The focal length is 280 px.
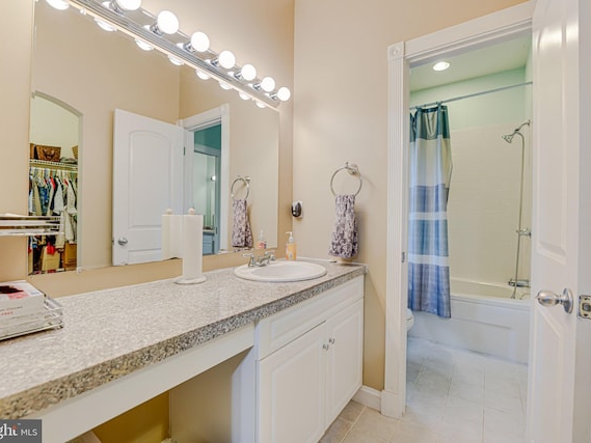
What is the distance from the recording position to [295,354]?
1.16 m

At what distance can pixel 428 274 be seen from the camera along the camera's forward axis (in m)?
2.57

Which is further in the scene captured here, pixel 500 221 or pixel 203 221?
pixel 500 221

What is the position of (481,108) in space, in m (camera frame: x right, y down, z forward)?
(2.00, -1.22, 2.94)

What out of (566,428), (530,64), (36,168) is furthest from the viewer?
(530,64)

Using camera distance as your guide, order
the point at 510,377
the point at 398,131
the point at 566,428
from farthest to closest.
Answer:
the point at 510,377 → the point at 398,131 → the point at 566,428

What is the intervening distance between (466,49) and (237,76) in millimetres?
1284

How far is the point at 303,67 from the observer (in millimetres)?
2057

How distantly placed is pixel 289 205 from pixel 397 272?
2.92ft

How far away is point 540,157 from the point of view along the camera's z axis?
112 cm

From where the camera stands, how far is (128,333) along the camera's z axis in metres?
0.74

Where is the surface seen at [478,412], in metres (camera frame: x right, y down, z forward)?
(1.11, 1.15, 1.66)

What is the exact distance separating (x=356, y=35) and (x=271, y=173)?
41.6 inches

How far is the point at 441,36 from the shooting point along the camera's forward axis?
1507 mm

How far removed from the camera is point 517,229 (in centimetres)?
270

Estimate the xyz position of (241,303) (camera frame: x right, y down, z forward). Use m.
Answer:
(-0.19, 0.29, 1.01)

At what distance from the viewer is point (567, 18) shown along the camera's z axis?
2.59 feet

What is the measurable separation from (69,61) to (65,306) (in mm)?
873

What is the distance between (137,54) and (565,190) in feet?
5.51

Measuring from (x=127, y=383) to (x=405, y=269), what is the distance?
4.79 feet

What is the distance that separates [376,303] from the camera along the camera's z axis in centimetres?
173

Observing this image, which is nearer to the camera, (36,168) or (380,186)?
(36,168)

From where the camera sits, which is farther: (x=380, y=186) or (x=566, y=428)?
(x=380, y=186)
